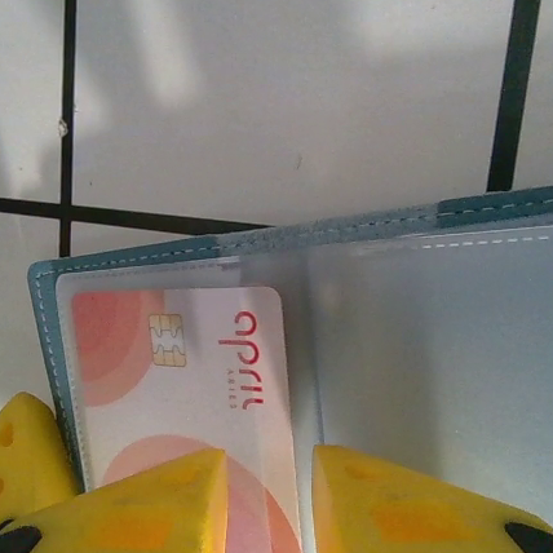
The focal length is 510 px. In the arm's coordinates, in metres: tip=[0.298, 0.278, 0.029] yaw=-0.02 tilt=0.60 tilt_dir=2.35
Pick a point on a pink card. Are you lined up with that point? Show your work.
Pink card: at (168, 385)
Going straight down, the gripper lands at: (291, 453)
Offset right in the image: about -0.029 m
Offset up in the image: about 0.011 m
Image right, in the arm's axes = (cos(yaw), sin(yaw)) = (cos(-0.02), sin(-0.02)) = (1.000, -0.020)
Image up, in the arm's axes = (-sin(yaw), cos(yaw)) = (0.020, 1.000)
Move = offset right * image right + offset up * image up = -0.029 * (1.000, -0.020) + 0.011 * (0.020, 1.000) = (-0.029, 0.012) m
New position = tip + move = (0.298, 0.278) + (-0.029, 0.012) = (0.269, 0.290) m
Distance to move = sqrt((-0.029)^2 + 0.012^2) = 0.031 m
Lined up (within 0.02 m)? 0.031 >= 0.02, so no
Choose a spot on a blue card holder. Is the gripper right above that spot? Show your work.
Blue card holder: at (464, 358)
Going straight down, the gripper lands at: (291, 453)
Offset right in the image: about 0.033 m
Offset up in the image: about 0.022 m
Image right, in the arm's axes = (cos(yaw), sin(yaw)) = (cos(-0.02), sin(-0.02)) = (1.000, -0.020)
Image up, in the arm's axes = (-sin(yaw), cos(yaw)) = (0.020, 1.000)
Move = offset right * image right + offset up * image up = 0.033 * (1.000, -0.020) + 0.022 * (0.020, 1.000) = (0.033, 0.021) m
New position = tip + move = (0.298, 0.278) + (0.033, 0.021) = (0.331, 0.299) m
Distance to move = sqrt(0.033^2 + 0.021^2) = 0.039 m
Lined up (within 0.02 m)? 0.039 >= 0.02, so no
